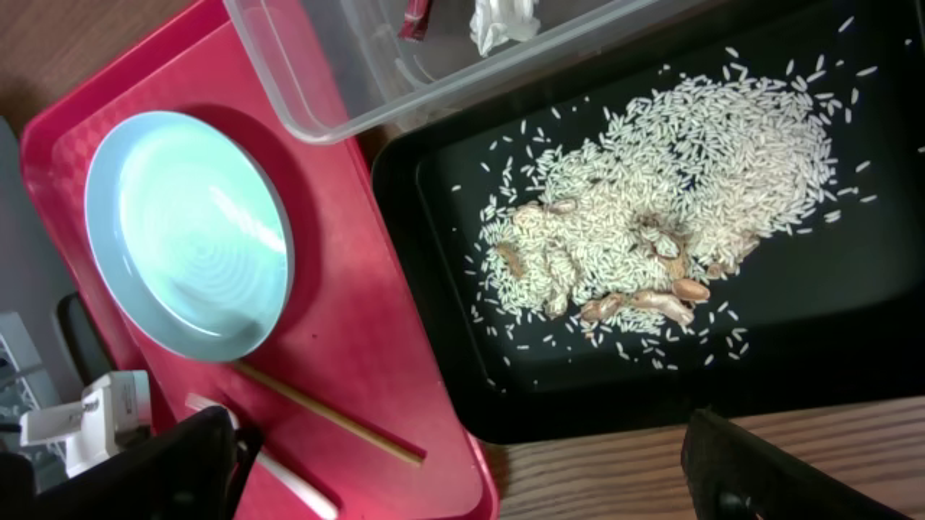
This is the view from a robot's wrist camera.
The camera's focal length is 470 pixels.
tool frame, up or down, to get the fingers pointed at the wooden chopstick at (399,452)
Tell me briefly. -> It's down in the gripper's frame.
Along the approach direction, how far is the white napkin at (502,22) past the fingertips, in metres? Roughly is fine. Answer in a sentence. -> Looking down the gripper's axis, the fingertips are behind the white napkin at (502,22) by 0.18 m.
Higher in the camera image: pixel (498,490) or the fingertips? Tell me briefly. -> In the camera image, the fingertips appear higher than pixel (498,490).
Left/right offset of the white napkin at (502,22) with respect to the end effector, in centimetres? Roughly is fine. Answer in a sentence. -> The left/right displacement of the white napkin at (502,22) relative to the tool tip is 2 cm to the right.
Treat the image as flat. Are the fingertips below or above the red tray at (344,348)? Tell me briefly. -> In the image, the fingertips are below the red tray at (344,348).
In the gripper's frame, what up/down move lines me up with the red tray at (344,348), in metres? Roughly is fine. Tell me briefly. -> You'd move 0.13 m down.
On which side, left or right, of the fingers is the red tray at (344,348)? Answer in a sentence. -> To center on the red tray at (344,348), the arm must translate left.
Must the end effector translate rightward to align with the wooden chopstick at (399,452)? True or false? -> false
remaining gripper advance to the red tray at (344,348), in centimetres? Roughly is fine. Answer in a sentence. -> The forward distance from the fingertips along the gripper's axis to the red tray at (344,348) is 21 cm.
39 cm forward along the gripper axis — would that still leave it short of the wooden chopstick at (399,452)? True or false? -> false
